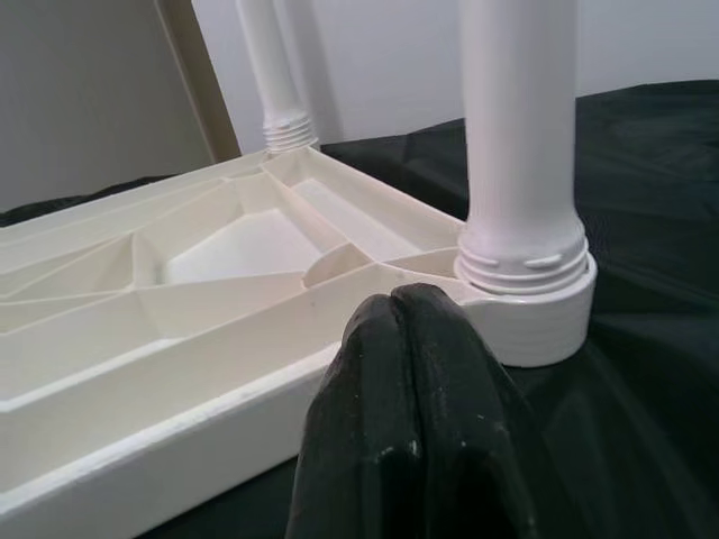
**Estimate the camera's range to the surface at [408, 357]. Use millimetres. Just the number.**
68

**Out of the surface at [457, 361] and the surface at [527, 156], which one is the farther away?**
surface at [527, 156]

**How much larger is the depth of the surface at [710, 290] than that of the surface at [663, 463] in millimetres? Just the number.**
62

**Camera distance of the surface at [501, 73] in millimetres? Just the number.**
155

